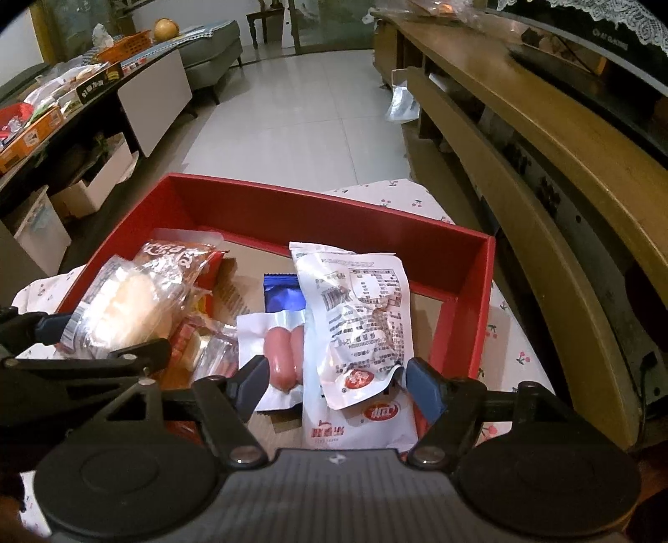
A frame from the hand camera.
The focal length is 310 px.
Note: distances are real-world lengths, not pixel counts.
[request] How much is the distance from the spot at column 271, row 166 to the spot at column 524, row 150?
[reply] Approx. 750 mm
[request] Tell me if the spot at column 271, row 166 is nearer to the camera than 400 mm.
[reply] No
[request] For this photo, is the spot at column 555, row 446 or the spot at column 223, row 298 closer to the camera?
[reply] The spot at column 555, row 446
[request] What depth does the camera see the spot at column 382, row 407 at?
[reply] Approx. 166 mm
[request] Less than 640 mm from the camera: is that where the spot at column 512, row 137 is?
[reply] Yes
[request] Estimate the camera's range to the spot at column 524, row 150.
[reply] Approx. 286 mm
